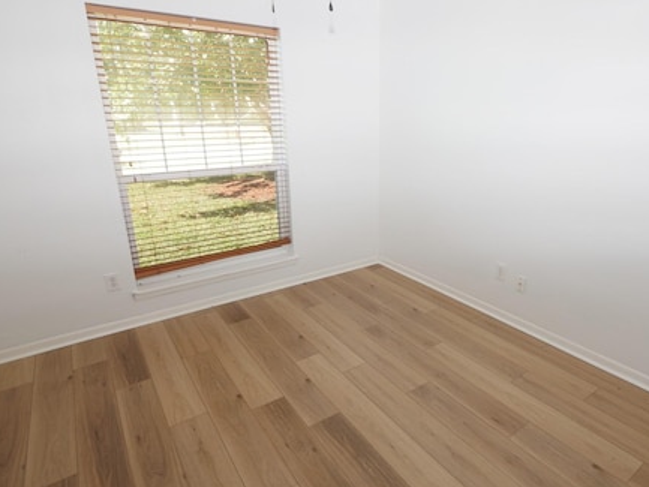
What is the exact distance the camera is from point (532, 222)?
2251mm

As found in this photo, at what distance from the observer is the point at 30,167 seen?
7.69 ft

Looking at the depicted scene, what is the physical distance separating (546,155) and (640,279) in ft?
2.72

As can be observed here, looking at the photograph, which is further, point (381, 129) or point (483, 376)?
point (381, 129)

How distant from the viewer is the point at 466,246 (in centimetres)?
275

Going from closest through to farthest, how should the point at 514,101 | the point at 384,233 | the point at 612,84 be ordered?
the point at 612,84, the point at 514,101, the point at 384,233

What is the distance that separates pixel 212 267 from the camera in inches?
121

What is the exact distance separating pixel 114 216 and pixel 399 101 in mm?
2177

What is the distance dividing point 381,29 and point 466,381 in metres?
2.75

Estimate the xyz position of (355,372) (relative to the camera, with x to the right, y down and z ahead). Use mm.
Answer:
(194, 714, 2180)

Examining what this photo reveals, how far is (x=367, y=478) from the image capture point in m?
1.55

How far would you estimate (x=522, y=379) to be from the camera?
78.4 inches

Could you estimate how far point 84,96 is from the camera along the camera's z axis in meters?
2.37

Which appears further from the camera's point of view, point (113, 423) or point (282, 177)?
point (282, 177)

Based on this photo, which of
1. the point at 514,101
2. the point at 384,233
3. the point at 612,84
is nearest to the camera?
the point at 612,84

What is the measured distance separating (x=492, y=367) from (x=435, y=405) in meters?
0.47

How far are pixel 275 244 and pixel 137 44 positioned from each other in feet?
5.20

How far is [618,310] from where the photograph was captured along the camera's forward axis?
1905 mm

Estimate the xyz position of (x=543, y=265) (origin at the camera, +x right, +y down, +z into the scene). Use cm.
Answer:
(136, 14, 224)

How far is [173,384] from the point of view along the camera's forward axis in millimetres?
2205

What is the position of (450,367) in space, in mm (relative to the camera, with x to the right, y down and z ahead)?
(728, 705, 2150)

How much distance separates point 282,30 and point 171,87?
859 mm

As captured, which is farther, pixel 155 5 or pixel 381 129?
pixel 381 129
